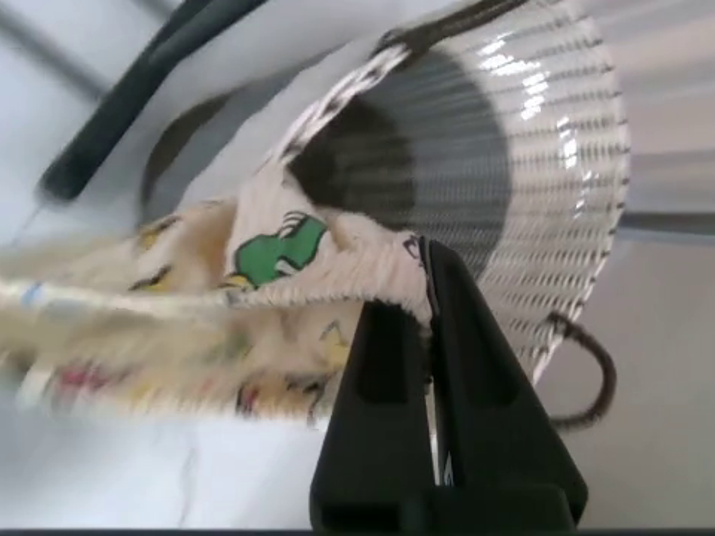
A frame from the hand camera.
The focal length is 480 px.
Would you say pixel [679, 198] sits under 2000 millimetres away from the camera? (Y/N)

Y

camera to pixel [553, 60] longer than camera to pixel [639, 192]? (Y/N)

N

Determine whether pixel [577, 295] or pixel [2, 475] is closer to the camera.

Pixel [577, 295]

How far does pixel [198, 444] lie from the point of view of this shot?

Approx. 689 millimetres

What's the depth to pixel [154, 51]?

Approx. 608 millimetres

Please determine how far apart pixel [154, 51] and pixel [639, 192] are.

Approx. 1144 millimetres

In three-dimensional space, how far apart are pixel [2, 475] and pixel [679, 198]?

Approx. 1377 millimetres

